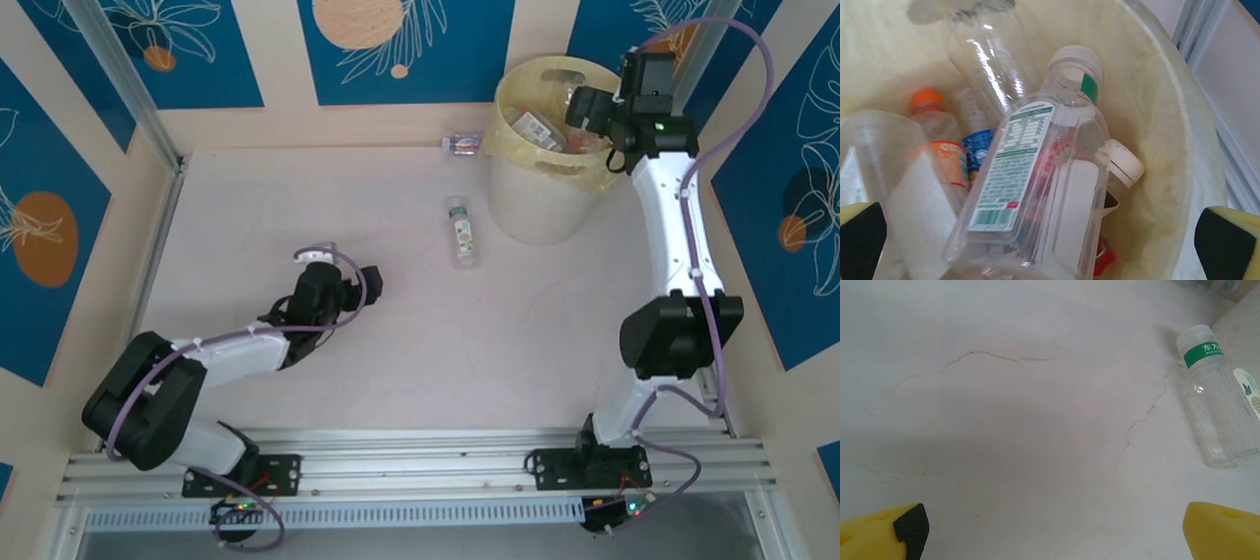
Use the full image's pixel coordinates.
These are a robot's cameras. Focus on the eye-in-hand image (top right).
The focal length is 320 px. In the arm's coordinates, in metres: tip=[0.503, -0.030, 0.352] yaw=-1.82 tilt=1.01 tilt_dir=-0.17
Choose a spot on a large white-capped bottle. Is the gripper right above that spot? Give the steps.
Large white-capped bottle: pixel (1036, 179)
Spot straight below the gripper: (1053, 243)
Gap right in the picture ≈ -0.007 m
Gap up in the picture ≈ 0.027 m
Picture right, in the arm's axes = (cos(yaw), sin(yaw)) = (cos(-1.82), sin(-1.82)) = (-0.247, -0.969)
Picture up, in the arm's axes = (-sin(yaw), cos(yaw)) = (0.969, -0.247)
Move = gap right × picture right + gap up × picture up = -0.007 × (-0.247, -0.969) + 0.027 × (0.969, -0.247) = (0.028, 0.000) m
New position = tip + move = (0.503, -0.030) + (0.028, 0.000) = (0.531, -0.030) m
Length of the move = √(0.028² + 0.000²) = 0.028 m
Lined up (within 0.02 m)? 0.028 ≥ 0.02, so no
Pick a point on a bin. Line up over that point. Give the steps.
Bin: pixel (858, 57)
Spot straight below the gripper: (1053, 243)
Gap right in the picture ≈ -0.137 m
Gap up in the picture ≈ 0.124 m
Picture right, in the arm's axes = (cos(yaw), sin(yaw)) = (cos(-1.82), sin(-1.82)) = (-0.247, -0.969)
Picture up, in the arm's axes = (-sin(yaw), cos(yaw)) = (0.969, -0.247)
Move = gap right × picture right + gap up × picture up = -0.137 × (-0.247, -0.969) + 0.124 × (0.969, -0.247) = (0.154, 0.102) m
New position = tip + move = (0.503, -0.030) + (0.154, 0.102) = (0.657, 0.072) m
Length of the move = √(0.154² + 0.102²) = 0.185 m
Lined up to begin with (within 0.02 m)? 0.185 ≥ 0.02, so no
